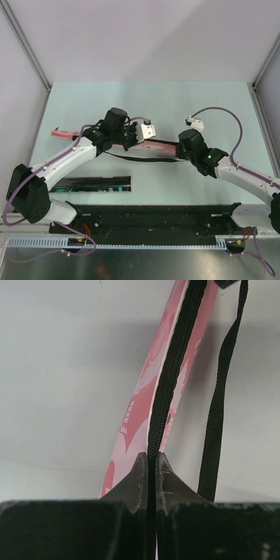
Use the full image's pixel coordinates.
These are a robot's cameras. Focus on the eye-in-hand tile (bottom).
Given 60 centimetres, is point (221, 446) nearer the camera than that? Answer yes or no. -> Yes.
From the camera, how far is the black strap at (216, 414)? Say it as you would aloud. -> Twenty-seven centimetres.
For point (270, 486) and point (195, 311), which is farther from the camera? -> Point (270, 486).
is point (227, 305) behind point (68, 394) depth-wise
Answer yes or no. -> No.
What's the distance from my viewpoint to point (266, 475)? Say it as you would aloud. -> Twenty-five centimetres.
